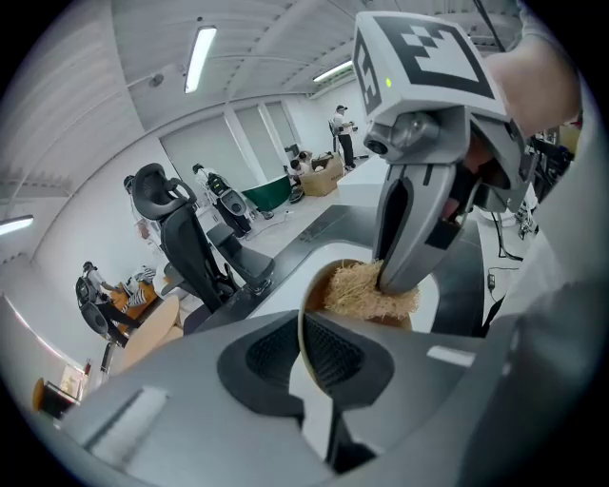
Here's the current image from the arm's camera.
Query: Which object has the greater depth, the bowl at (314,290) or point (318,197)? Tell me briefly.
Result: That's point (318,197).
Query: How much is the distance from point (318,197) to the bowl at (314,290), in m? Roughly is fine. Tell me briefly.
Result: Straight line: 2.8 meters.
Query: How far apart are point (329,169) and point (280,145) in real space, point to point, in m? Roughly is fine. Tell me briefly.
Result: Around 2.0 meters, point to point.
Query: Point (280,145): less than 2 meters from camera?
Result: no
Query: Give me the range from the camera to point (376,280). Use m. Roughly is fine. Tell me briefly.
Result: It's roughly 0.1 meters from the lens.
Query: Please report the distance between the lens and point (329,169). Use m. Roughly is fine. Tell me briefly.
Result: It's roughly 2.6 meters from the lens.
